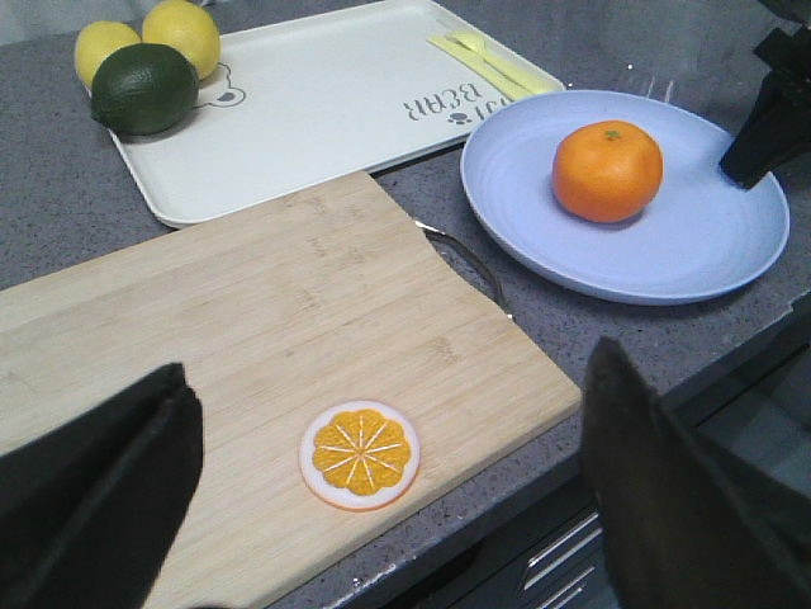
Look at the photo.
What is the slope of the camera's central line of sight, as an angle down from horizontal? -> 48 degrees.
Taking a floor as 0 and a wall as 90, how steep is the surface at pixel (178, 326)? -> 1 degree.
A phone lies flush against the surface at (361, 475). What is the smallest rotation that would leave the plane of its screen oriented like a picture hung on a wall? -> 87 degrees.
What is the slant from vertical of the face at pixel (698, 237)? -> 89 degrees.
